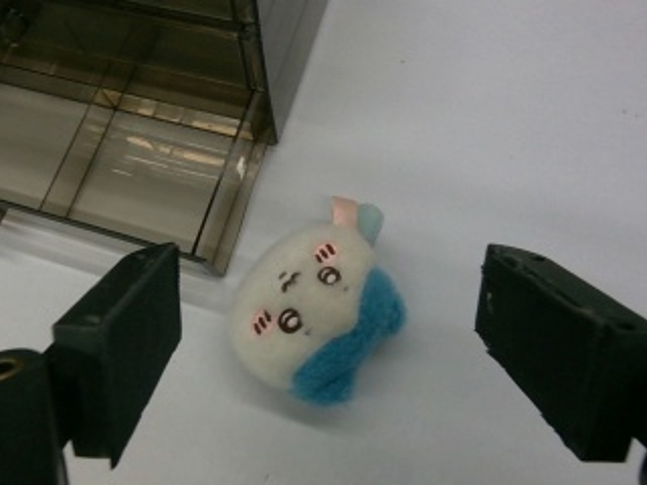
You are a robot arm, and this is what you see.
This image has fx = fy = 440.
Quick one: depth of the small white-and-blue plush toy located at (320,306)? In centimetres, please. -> The small white-and-blue plush toy located at (320,306) has a depth from the camera of 14.3 centimeters.
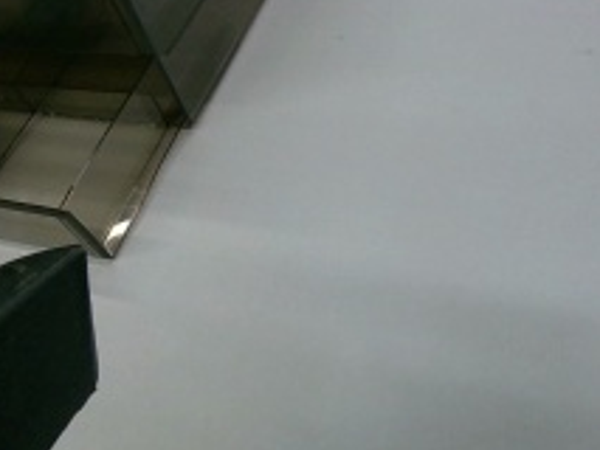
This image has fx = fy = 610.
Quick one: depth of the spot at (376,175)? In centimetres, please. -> The spot at (376,175) has a depth from the camera of 22.1 centimeters.
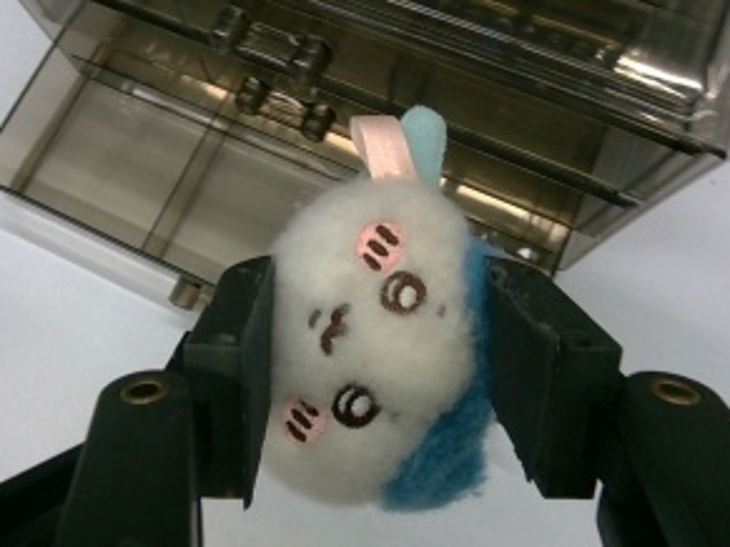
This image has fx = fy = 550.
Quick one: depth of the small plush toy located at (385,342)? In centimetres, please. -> The small plush toy located at (385,342) has a depth from the camera of 8.0 centimeters.
